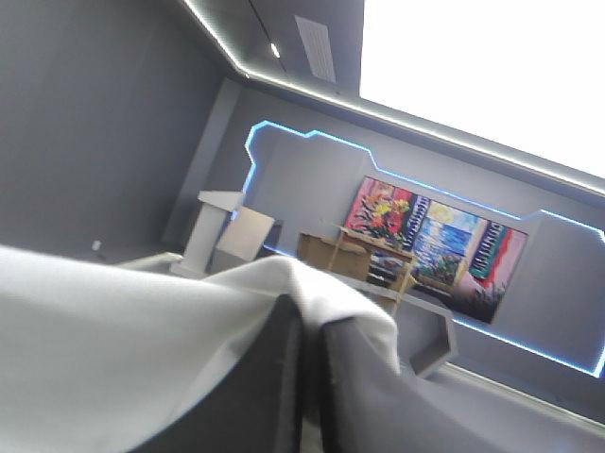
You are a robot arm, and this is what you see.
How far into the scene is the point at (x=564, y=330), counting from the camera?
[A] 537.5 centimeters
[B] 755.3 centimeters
[A]

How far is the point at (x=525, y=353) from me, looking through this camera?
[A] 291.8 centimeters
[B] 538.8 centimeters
[B]

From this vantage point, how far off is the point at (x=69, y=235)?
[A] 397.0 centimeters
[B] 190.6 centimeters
[A]

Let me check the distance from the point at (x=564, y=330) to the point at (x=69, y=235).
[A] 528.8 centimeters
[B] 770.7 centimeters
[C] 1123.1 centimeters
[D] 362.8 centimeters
[A]

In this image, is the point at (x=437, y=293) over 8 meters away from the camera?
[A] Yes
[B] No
[B]

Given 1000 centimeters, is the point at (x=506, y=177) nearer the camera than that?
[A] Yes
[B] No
[A]

